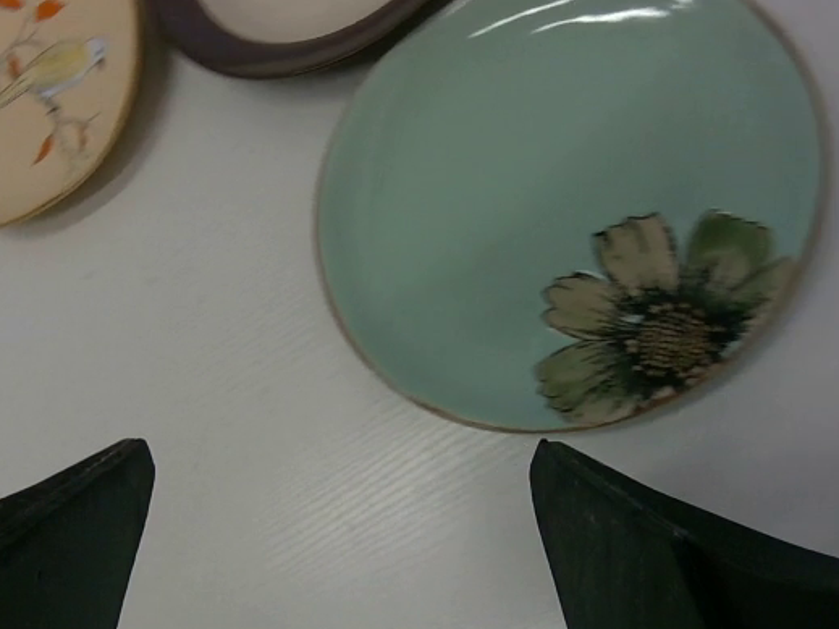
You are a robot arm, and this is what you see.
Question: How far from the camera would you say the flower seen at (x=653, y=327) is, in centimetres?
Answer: 23.7 centimetres.

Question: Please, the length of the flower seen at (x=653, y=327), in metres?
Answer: 0.095 metres.

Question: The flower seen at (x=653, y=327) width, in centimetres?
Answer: 6.1 centimetres.

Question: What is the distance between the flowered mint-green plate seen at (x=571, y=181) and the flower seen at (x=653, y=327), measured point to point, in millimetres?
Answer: 69 millimetres.

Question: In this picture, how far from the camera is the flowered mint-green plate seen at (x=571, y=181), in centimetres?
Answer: 25.9 centimetres.

